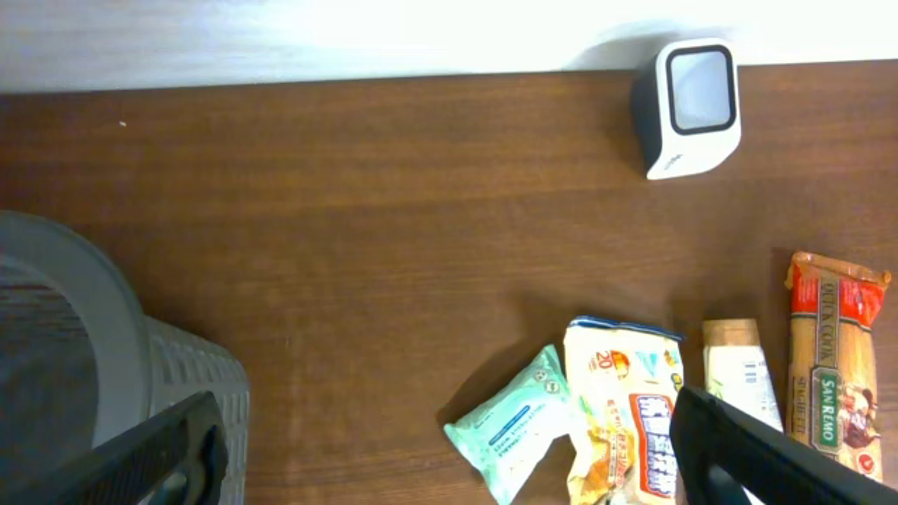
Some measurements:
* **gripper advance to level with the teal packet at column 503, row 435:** 0.227m
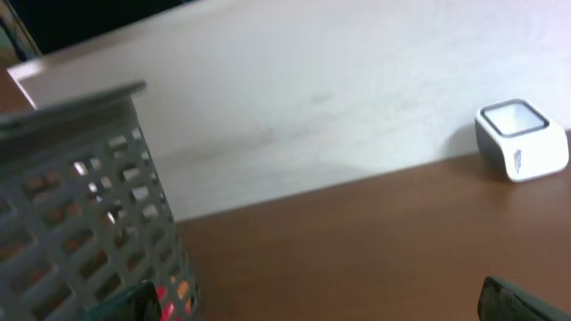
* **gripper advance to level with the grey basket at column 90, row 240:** 0.138m
